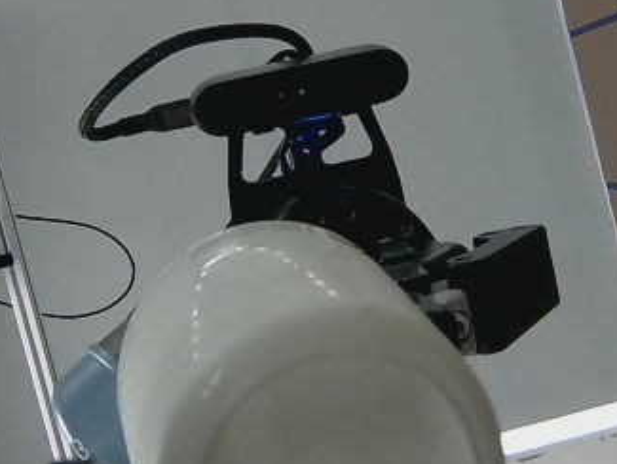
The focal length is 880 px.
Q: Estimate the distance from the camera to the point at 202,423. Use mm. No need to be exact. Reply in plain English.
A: The depth of the point at 202,423 is 156 millimetres.
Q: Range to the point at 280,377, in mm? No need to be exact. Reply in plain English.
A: The range from the camera to the point at 280,377 is 156 millimetres.
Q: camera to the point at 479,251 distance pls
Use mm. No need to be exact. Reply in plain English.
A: Measured from the camera, the point at 479,251 is 290 millimetres away.
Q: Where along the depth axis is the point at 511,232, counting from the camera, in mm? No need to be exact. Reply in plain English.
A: As far as I can tell, the point at 511,232 is 303 millimetres from the camera.
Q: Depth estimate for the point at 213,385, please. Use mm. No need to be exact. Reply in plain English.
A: The distance between the lens and the point at 213,385 is 157 millimetres.
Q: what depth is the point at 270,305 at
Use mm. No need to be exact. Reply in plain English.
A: The point at 270,305 lies at roughly 168 millimetres from the camera.
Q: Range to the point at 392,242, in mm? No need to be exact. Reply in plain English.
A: As far as I can tell, the point at 392,242 is 333 millimetres from the camera.
